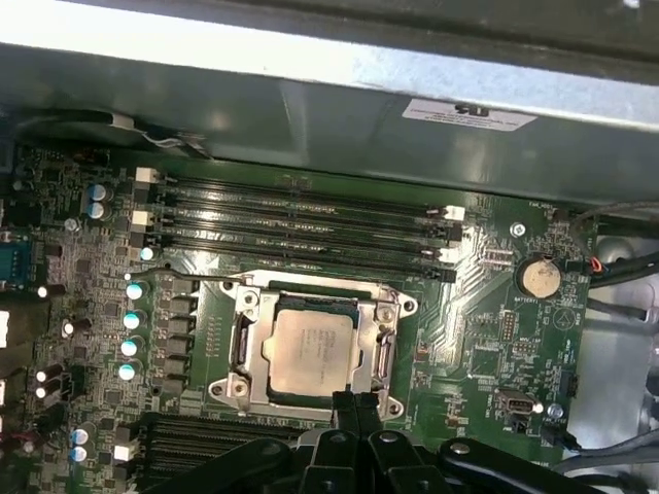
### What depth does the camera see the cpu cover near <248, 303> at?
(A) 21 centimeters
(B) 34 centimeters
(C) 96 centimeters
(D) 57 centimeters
A

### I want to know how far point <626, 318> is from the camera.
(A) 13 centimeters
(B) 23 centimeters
B

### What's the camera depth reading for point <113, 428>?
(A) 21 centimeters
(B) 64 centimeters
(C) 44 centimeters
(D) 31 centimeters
A

